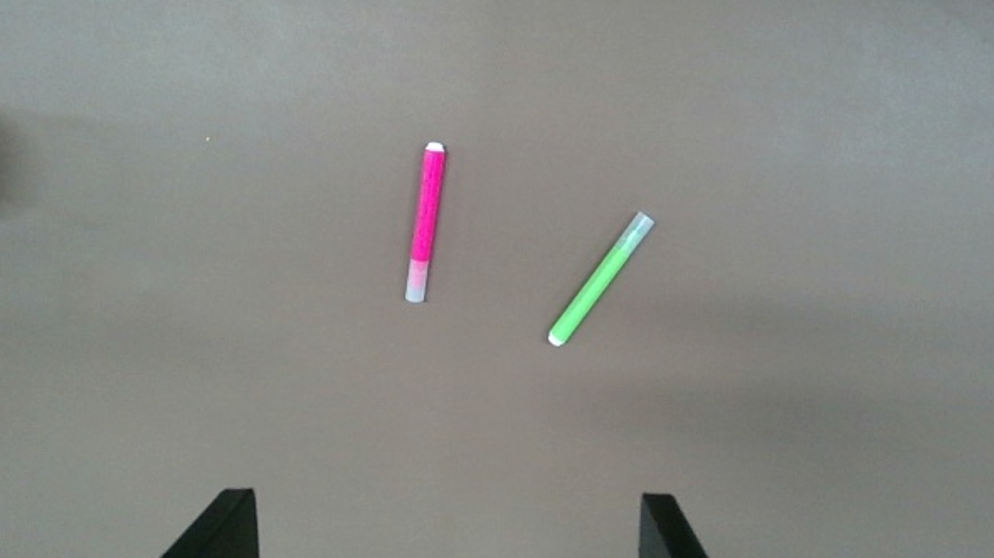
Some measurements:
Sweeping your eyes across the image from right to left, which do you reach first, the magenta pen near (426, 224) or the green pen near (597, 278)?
The green pen.

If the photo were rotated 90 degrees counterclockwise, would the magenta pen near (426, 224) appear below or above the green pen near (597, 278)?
Below.

